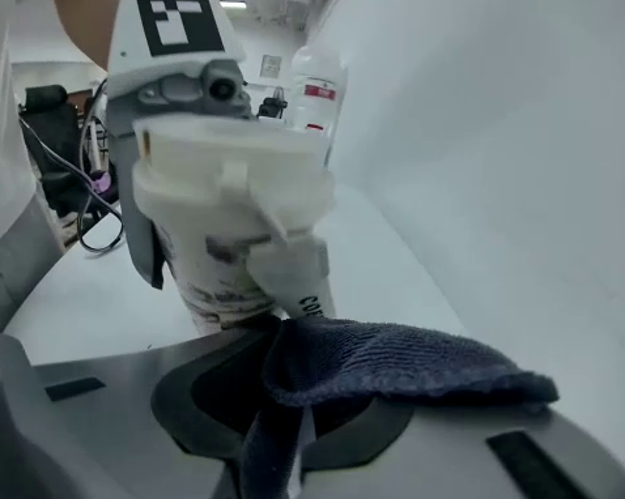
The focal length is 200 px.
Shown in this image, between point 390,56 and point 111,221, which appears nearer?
point 111,221

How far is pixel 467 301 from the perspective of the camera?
0.282 meters

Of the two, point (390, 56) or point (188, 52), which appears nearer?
point (188, 52)

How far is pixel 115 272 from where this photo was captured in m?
0.185

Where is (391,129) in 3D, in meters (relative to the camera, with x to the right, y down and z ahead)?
(0.245, -0.351, 0.509)

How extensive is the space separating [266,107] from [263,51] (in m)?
1.593

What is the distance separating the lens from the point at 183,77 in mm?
79

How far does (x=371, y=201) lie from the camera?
24.18 inches

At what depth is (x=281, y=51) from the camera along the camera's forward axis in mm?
2895

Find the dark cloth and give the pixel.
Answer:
(402, 363)

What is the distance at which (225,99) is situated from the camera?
0.100 m

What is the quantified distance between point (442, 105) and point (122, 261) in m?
0.646

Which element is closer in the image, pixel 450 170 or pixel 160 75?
pixel 160 75

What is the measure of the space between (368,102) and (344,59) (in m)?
0.617

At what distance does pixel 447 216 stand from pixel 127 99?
459mm

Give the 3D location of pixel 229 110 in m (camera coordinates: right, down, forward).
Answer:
(-0.058, -0.098, 0.111)

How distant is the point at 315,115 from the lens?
96.9 centimetres

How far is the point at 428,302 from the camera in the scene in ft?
0.966
